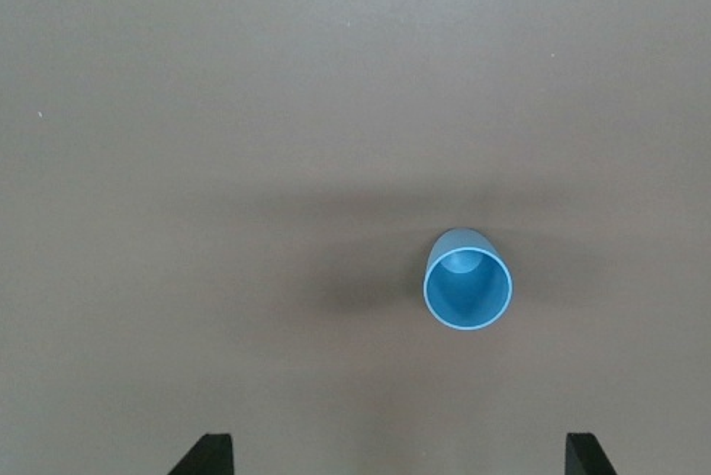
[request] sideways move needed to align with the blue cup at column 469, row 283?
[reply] Taken left-right from the claw, the blue cup at column 469, row 283 is located 4.3 cm right.
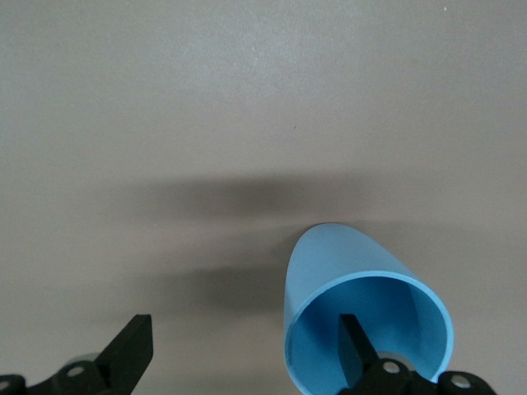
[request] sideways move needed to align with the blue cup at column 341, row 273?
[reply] Taken left-right from the claw, the blue cup at column 341, row 273 is located 4.5 cm right.
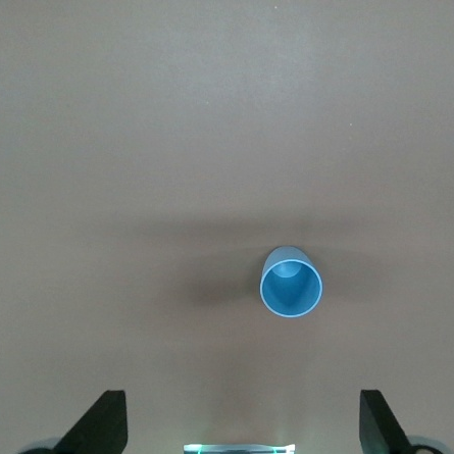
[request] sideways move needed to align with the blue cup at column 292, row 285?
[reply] Taken left-right from the claw, the blue cup at column 292, row 285 is located 4.3 cm right.
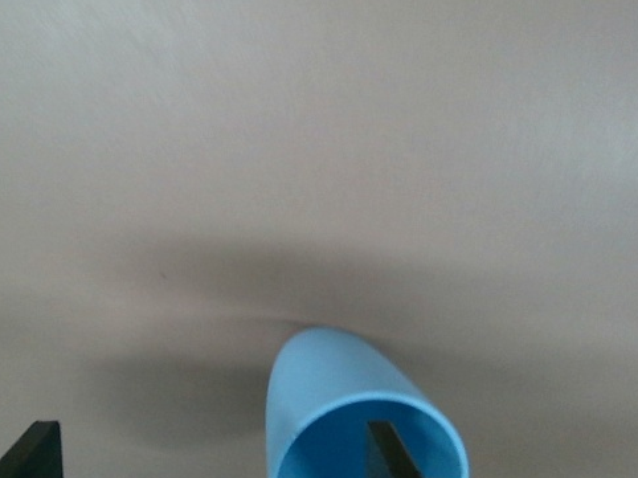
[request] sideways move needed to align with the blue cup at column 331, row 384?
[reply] Taken left-right from the claw, the blue cup at column 331, row 384 is located 4.5 cm right.
